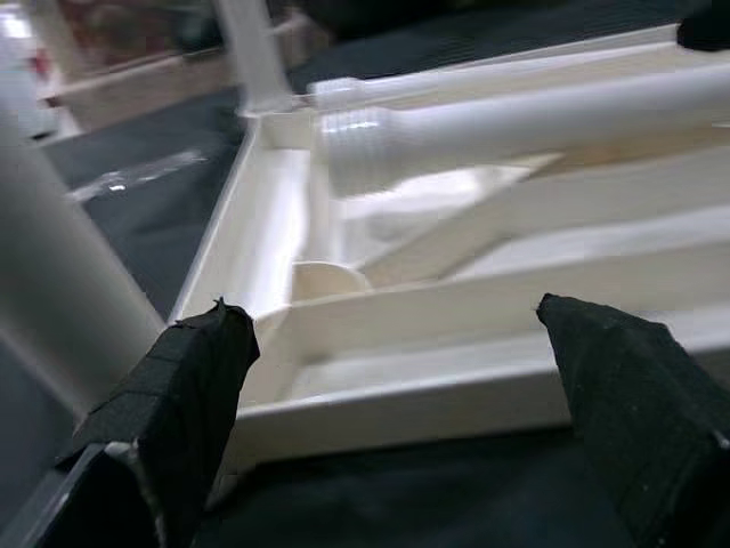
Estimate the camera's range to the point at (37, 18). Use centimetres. 84.2 centimetres
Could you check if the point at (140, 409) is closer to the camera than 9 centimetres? Yes
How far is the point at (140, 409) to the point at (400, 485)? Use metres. 0.121 metres
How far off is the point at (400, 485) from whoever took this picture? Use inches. 6.3 inches
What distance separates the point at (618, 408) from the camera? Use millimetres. 75 millimetres
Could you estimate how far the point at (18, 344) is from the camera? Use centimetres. 10.9 centimetres
